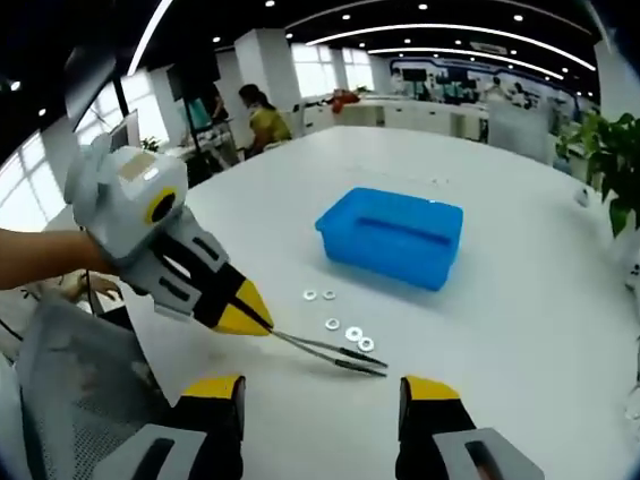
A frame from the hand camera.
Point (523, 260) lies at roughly 0.252 meters from the camera.
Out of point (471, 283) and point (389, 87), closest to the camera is point (471, 283).
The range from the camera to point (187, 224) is 0.174 meters.
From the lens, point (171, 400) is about 0.169 meters away.
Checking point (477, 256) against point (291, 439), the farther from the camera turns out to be point (477, 256).
